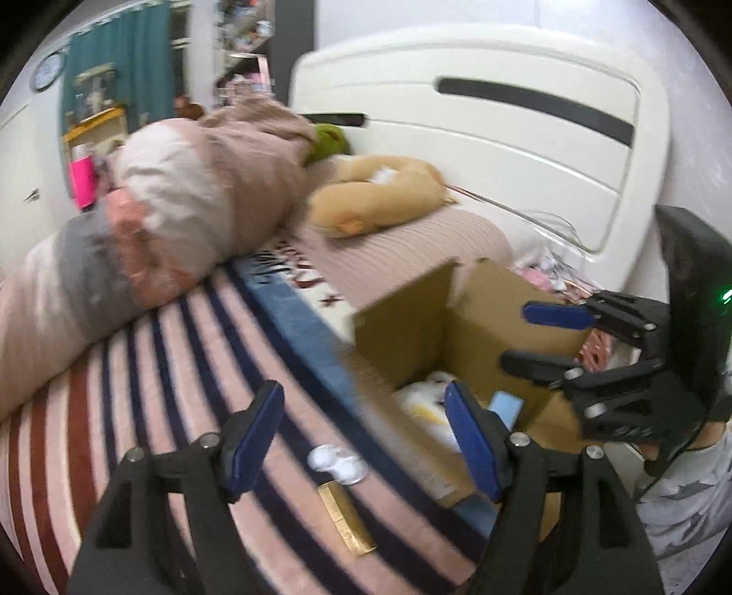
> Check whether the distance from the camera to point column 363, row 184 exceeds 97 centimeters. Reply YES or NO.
NO.
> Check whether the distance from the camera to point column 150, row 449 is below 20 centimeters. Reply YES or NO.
NO.
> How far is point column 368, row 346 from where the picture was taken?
The distance between the lens and point column 368, row 346 is 24.2 centimeters.
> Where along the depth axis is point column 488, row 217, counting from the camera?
The z-distance from the camera to point column 488, row 217 is 49.3 centimeters.
